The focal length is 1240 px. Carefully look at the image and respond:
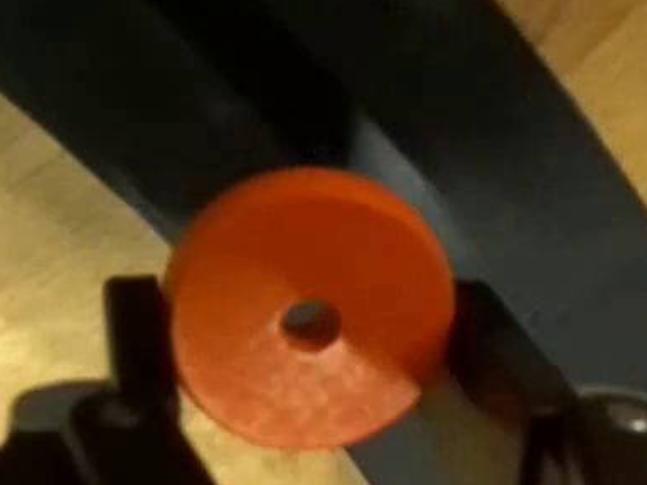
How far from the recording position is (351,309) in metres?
0.161

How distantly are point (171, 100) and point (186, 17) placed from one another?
0.043ft

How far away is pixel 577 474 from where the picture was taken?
0.126 metres

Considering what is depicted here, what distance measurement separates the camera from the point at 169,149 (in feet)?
0.639

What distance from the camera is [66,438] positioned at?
12.3cm

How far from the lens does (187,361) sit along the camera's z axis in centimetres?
16.0

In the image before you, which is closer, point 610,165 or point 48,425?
point 48,425

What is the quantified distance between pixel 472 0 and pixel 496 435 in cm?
7.3

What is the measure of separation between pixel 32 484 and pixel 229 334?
4.5cm

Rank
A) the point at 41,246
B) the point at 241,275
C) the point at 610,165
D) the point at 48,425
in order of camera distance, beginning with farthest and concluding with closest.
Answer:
the point at 41,246 > the point at 610,165 > the point at 241,275 > the point at 48,425

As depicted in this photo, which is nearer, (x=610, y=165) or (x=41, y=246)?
(x=610, y=165)

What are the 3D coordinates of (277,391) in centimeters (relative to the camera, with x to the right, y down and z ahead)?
(-0.6, 1.9, 16.3)

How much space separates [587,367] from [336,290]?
7.7 centimetres

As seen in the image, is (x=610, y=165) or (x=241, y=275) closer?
(x=241, y=275)

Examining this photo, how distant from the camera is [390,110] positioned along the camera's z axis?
0.650ft

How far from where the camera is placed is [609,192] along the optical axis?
21.0cm

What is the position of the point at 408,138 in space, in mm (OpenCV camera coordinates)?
(13, -16, 201)

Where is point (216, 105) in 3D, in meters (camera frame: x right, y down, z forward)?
(-0.017, -0.021, 0.193)

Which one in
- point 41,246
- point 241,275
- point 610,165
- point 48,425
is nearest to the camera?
point 48,425

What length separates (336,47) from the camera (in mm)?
193

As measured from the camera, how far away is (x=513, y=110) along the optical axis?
0.661ft
